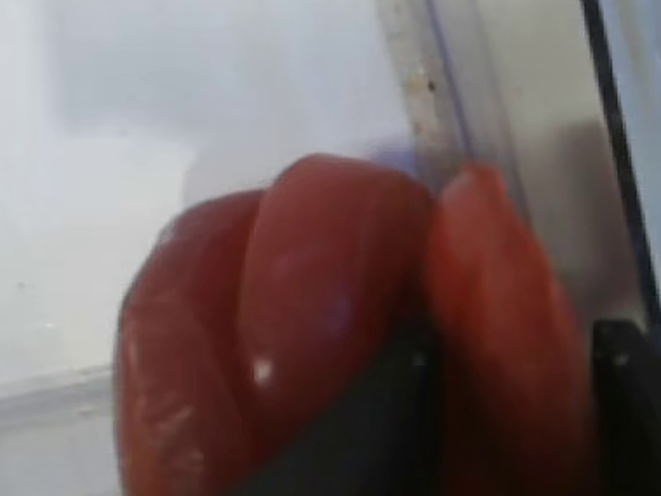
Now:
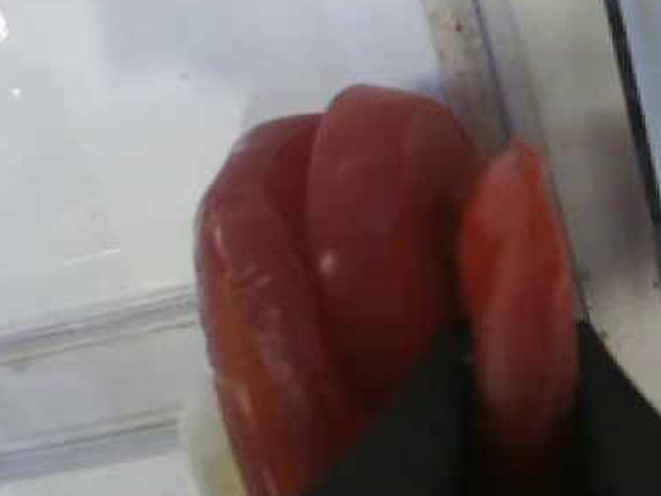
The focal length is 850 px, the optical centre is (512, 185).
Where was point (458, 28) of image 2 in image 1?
[430, 87]
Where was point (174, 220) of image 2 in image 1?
[110, 291]
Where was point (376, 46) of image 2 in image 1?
[338, 102]
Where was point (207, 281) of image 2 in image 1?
[123, 403]
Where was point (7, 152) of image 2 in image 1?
out of view
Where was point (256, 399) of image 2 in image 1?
out of view
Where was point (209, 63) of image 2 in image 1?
[148, 119]
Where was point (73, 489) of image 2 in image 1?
out of view
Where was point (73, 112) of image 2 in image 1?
out of view
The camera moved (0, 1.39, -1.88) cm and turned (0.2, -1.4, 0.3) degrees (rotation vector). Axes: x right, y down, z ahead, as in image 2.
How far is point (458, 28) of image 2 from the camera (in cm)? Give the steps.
Same point in image 1: (430, 87)
Lens distortion: small
With the camera's turn undone = (430, 87) rotated by (-0.2, 1.4, -0.3) degrees = (450, 91)
Disparity in y = 91 − 28 = 63 px
Pixels from centre = 91 − 185 = -94 px
Depth = (focal length × move down − pixels from centre × move ahead) ÷ disparity = (850 × 1.39 − (-94) × (-1.88)) ÷ 63 = (1181.5 − 176.72) ÷ 63 = 1004.78 ÷ 63 = 15.9 cm
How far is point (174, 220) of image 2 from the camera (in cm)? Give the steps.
Same point in image 1: (110, 291)
Lens distortion: small
With the camera's turn undone = (110, 291) rotated by (-0.2, 1.4, -0.3) degrees = (136, 295)
Disparity in y = 295 − 220 = 75 px
Pixels from centre = 295 − 185 = 110 px
Depth = (focal length × move down − pixels from centre × move ahead) ÷ disparity = (850 × 1.39 − 110 × (-1.88)) ÷ 75 = (1181.5 − (-206.8)) ÷ 75 = 1388.3 ÷ 75 = 18.5 cm
